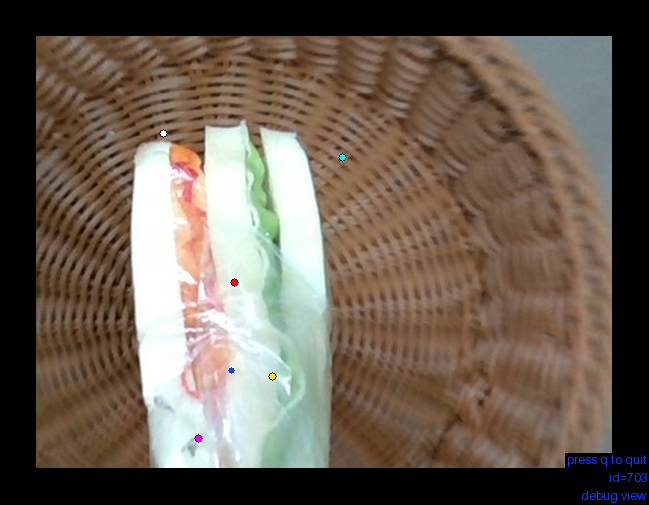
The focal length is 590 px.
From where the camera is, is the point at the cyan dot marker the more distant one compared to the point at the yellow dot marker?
yes
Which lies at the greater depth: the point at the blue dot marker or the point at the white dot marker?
the point at the white dot marker
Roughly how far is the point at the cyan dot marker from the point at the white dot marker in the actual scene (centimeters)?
7.7 cm
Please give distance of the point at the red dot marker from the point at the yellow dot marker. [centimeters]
2.3 cm
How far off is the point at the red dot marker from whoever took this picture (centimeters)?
12.9 cm
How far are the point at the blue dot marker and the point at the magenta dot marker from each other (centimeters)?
1.5 cm
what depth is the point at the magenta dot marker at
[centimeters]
11.3 cm
